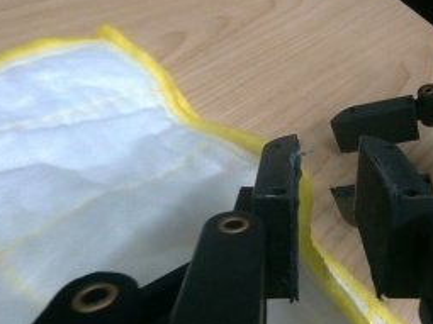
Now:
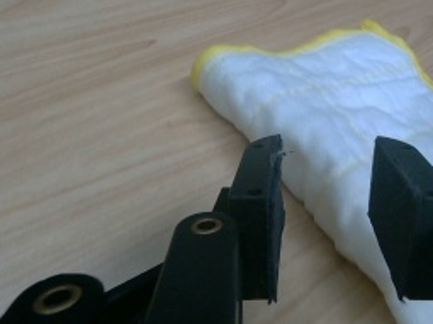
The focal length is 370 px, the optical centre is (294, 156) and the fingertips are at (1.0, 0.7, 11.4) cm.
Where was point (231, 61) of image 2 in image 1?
out of view
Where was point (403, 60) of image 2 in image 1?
[141, 84]
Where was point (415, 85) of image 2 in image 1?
[146, 121]
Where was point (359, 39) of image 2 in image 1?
[77, 55]
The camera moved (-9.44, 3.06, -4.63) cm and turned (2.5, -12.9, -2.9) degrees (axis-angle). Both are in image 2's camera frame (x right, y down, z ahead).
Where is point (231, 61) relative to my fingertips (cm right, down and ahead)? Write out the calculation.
Match in image 1: out of view, so can't triangulate
Depth by eye ~ 17.0 cm
Right of the camera = (x - centre x) * depth / focal length = (231 - 294) * 17.0 / 370 = -2.9 cm
Down from the camera = (y - centre y) * depth / focal length = (61 - 156) * 17.0 / 370 = -4.4 cm
From the fingertips = (right, down, depth) - fingertips = (-2.9, -4.4, 17.0) - (1.0, 0.7, 11.4) = (-3.9, -5.1, 5.6) cm
Between the fingers? no
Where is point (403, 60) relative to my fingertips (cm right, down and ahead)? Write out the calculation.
Match in image 1: (141, 84)
Lens distortion: small
With the camera's turn undone = (141, 84) rotated by (-2.5, 12.9, 2.9) degrees = (235, 100)
Disparity in x = 235 - 403 = -168 px
Pixels from centre = 235 - 294 = -59 px
Depth = (focal length * move right - pixels from centre * move ahead) / disparity = (370 * (-9.44) - (-59) * (-4.63)) / (-168) = (-3492.8 - 273.17) / (-168) = -3765.97 / (-168) = 22.4 cm
Right of the camera = (x - centre x) * depth / focal length = (403 - 294) * 22.4 / 370 = 6.6 cm
Down from the camera = (y - centre y) * depth / focal length = (60 - 156) * 22.4 / 370 = -5.8 cm
From the fingertips = (right, down, depth) - fingertips = (6.6, -5.8, 22.4) - (1.0, 0.7, 11.4) = (5.6, -6.5, 11.0) cm
Between the fingers? no
